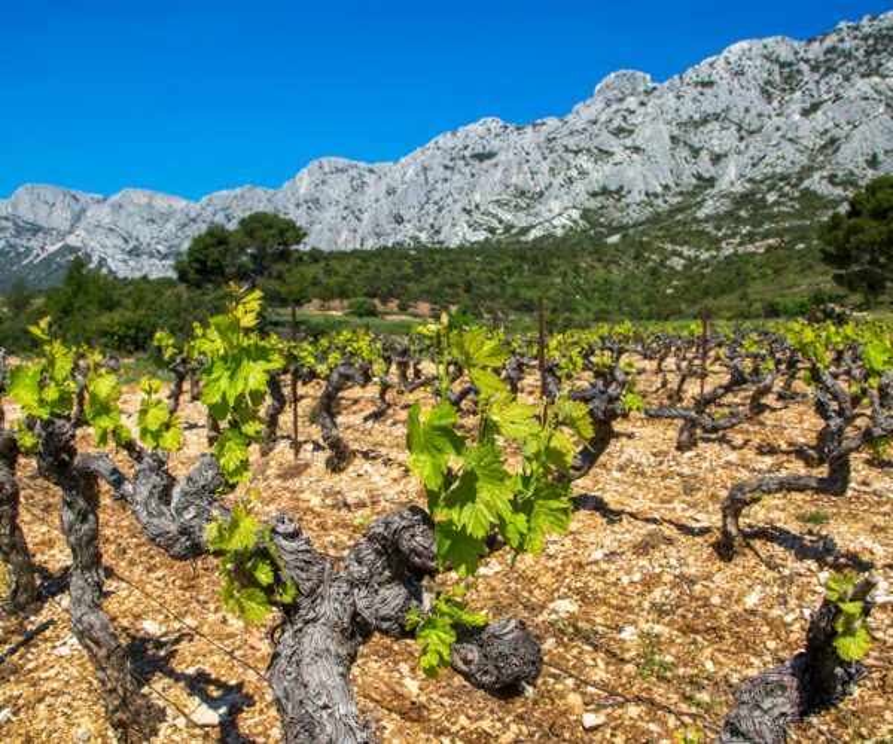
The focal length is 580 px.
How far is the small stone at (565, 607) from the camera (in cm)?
681.2
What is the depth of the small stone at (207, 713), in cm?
514.5
